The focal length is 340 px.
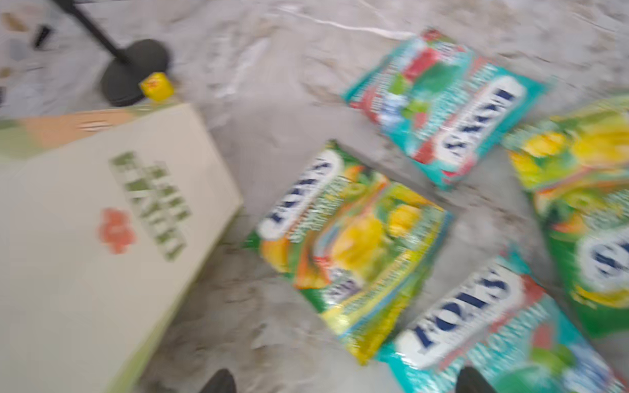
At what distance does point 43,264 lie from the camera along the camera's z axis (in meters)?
0.17

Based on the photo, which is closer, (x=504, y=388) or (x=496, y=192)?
(x=504, y=388)

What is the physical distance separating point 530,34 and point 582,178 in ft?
0.61

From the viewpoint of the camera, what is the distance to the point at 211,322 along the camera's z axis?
33.0 cm

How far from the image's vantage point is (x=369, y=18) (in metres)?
0.43

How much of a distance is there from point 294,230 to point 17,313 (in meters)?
0.18

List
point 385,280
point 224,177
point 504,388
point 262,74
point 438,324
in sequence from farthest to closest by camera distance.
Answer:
1. point 262,74
2. point 224,177
3. point 385,280
4. point 438,324
5. point 504,388

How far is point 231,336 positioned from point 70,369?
159 millimetres

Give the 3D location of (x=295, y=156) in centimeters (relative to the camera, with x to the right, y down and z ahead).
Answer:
(-1.8, -4.1, 37.9)

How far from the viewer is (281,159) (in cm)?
38.4

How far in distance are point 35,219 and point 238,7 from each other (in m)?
0.47

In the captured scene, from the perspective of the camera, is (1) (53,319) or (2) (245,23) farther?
(2) (245,23)

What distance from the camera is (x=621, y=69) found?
0.964 feet

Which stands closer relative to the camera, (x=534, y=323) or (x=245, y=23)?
(x=534, y=323)

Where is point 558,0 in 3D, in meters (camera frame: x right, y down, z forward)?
(0.270, -0.203, 0.350)

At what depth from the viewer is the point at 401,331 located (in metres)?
0.27

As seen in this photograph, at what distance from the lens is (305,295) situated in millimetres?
282

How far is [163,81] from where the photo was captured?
1.587ft

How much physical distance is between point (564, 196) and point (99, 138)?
1.048 feet

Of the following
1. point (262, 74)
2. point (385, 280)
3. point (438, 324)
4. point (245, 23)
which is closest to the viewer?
point (438, 324)

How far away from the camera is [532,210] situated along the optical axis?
0.889 feet

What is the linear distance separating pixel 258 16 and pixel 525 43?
0.36 meters

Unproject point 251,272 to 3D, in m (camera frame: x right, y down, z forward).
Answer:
(-0.058, 0.068, 0.337)
